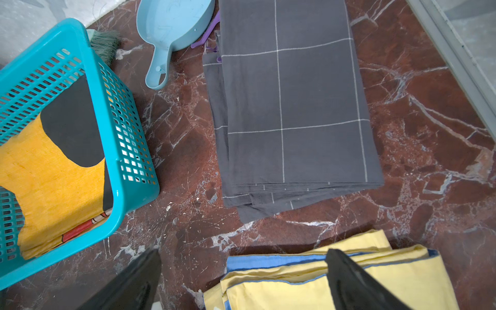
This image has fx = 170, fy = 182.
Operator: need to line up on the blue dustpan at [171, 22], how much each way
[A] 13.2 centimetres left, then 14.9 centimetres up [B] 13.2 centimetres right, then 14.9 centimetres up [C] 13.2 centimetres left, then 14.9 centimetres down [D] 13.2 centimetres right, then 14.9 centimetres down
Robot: A
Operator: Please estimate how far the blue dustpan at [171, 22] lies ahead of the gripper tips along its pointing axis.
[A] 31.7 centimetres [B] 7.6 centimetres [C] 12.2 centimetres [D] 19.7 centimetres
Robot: A
